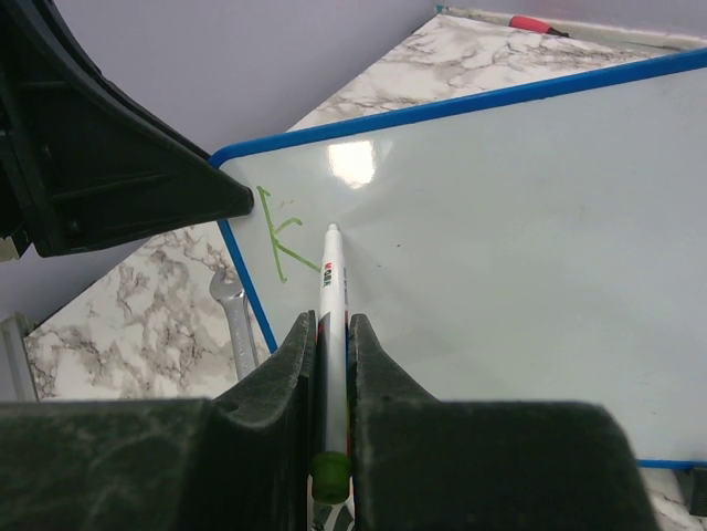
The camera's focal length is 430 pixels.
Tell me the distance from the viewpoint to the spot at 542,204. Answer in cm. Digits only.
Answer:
18.0
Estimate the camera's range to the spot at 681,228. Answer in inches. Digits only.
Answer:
6.9
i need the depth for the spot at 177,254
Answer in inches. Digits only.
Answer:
19.5
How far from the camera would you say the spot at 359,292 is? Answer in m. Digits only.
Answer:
0.217
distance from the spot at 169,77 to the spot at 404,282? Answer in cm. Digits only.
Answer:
43.6
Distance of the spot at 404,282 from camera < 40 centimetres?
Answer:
yes
